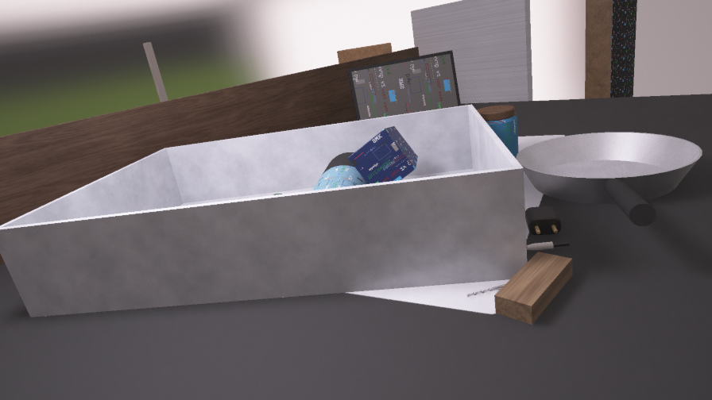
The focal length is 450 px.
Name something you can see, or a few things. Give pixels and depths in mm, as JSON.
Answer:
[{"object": "block", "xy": [533, 287], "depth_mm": 416}, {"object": "plug", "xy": [543, 221], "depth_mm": 543}, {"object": "box", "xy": [385, 158], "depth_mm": 583}, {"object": "pan", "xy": [610, 163], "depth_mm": 738}]

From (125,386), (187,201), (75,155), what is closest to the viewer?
(125,386)

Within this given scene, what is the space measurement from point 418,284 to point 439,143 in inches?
15.73

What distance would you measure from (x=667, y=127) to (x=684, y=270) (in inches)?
22.98

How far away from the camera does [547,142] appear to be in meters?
0.78

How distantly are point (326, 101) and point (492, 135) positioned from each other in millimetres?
794

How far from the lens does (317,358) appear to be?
0.40 metres

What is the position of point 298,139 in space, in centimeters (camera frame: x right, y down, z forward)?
(-10.9, -11.5, 85.1)

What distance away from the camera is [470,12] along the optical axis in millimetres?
2042

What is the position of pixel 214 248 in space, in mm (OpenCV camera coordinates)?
(-157, 54, 499)

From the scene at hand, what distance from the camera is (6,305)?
0.61 metres

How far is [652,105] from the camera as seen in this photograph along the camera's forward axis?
1.07m

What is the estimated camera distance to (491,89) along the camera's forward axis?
82.92 inches

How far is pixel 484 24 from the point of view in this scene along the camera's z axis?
202.1 centimetres

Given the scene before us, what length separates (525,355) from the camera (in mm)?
363

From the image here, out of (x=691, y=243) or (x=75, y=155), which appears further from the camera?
(x=75, y=155)

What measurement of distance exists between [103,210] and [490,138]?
587mm

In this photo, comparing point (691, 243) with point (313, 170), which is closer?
point (691, 243)
